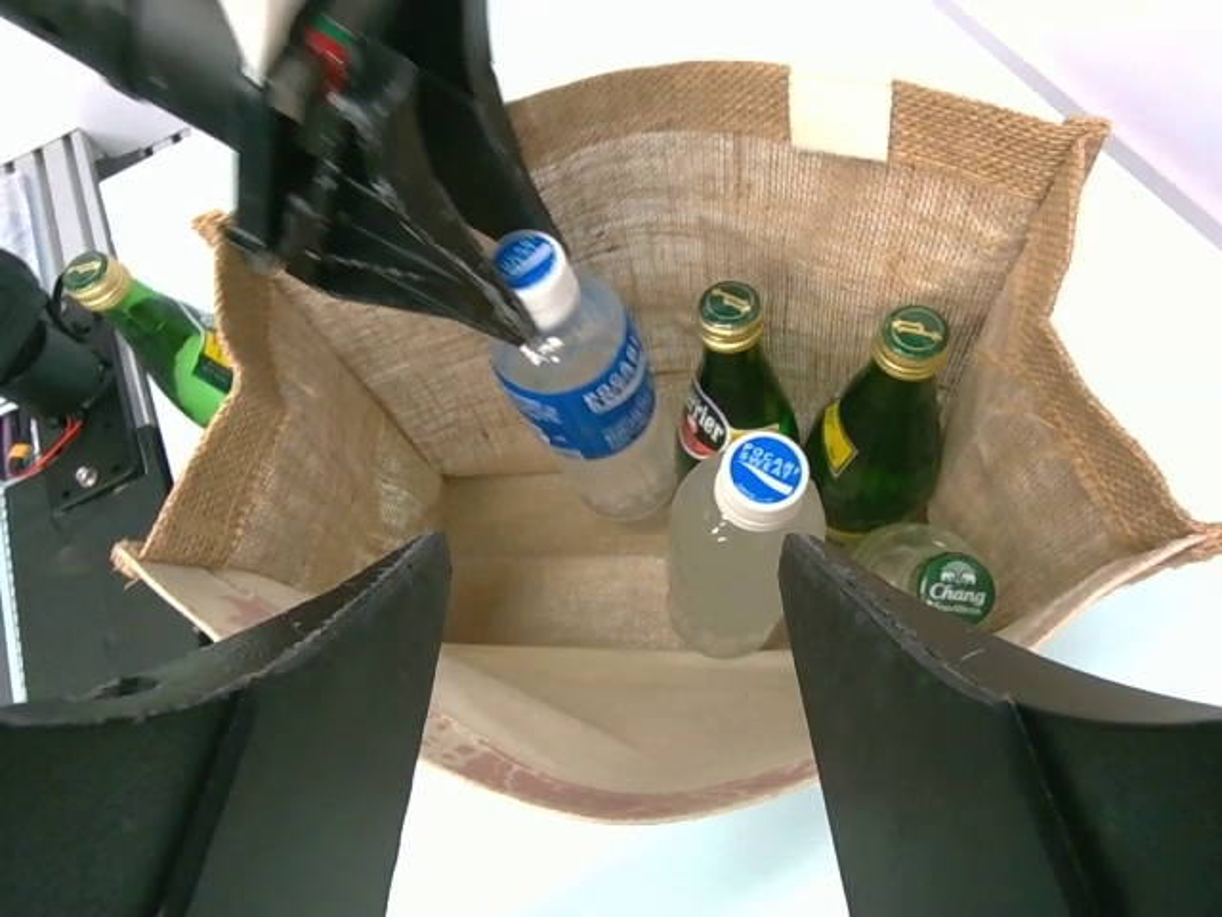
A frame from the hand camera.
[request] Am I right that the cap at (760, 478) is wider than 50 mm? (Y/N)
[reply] N
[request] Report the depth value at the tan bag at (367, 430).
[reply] 385 mm
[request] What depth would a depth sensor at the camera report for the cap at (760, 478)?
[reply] 254 mm
